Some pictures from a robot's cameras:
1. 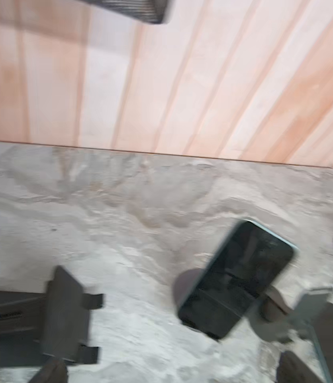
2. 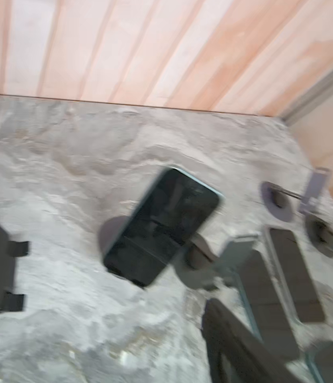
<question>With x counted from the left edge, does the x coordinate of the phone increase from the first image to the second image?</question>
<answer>No</answer>
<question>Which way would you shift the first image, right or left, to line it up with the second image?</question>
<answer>Left</answer>
